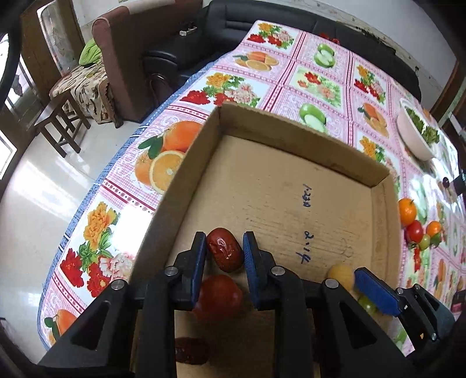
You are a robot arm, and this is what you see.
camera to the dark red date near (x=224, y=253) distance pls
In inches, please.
about 4.3 inches
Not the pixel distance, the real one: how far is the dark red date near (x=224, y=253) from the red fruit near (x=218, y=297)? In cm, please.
about 2.8 centimetres
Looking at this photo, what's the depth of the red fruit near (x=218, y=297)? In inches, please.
about 3.6 inches
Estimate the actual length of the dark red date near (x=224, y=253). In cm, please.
about 3.2 centimetres
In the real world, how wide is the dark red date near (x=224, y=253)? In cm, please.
about 2.0 centimetres
